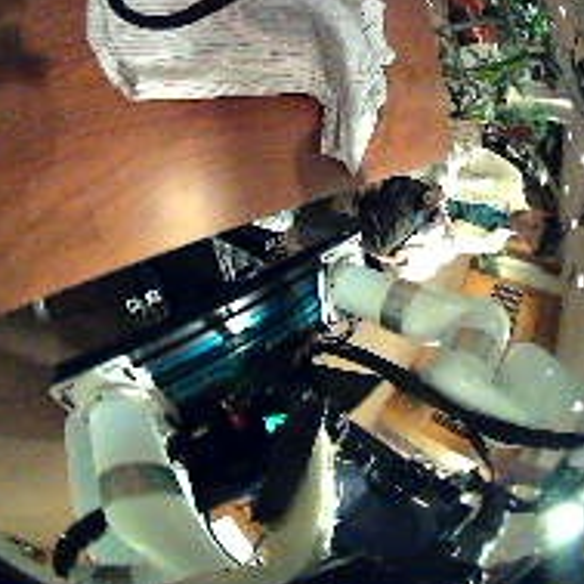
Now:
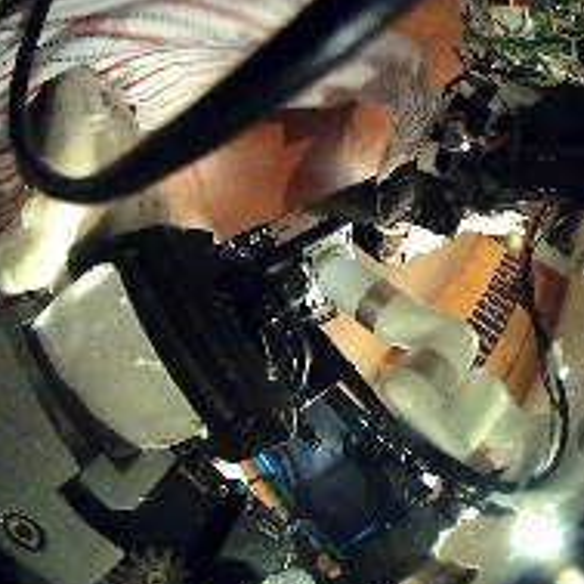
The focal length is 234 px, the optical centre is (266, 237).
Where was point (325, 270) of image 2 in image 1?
[342, 279]
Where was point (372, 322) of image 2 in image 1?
[399, 322]
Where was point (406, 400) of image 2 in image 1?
[458, 376]
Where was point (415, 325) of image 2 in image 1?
[443, 315]
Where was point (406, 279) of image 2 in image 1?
hidden
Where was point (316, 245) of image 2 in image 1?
[332, 252]
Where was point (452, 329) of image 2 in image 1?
[481, 309]
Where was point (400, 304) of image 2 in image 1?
[424, 297]
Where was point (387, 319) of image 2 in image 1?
[414, 316]
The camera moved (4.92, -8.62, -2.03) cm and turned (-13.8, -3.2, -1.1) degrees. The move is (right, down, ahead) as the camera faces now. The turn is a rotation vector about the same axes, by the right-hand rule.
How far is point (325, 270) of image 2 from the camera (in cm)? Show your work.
Match in image 1: (342, 279)
Lens distortion: small
Corrected for the turn = (342, 279) rotated by (13.8, 3.2, 1.1) degrees = (355, 224)
Shift in y = 224 − 270 = -46 px
Pixels from centre = 224 − 237 = -13 px
Depth = (focal length × move down − pixels from centre × move ahead) / shift = (234 × (-8.62) − (-13) × (-2.03)) / (-46) = (-2017.08 − 26.39) / (-46) = -2043.47 / (-46) = 44.4 cm
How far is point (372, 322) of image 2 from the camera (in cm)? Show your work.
Match in image 1: (399, 322)
Lens distortion: too large to triangulate
Estimated depth ≈ 35.3 cm
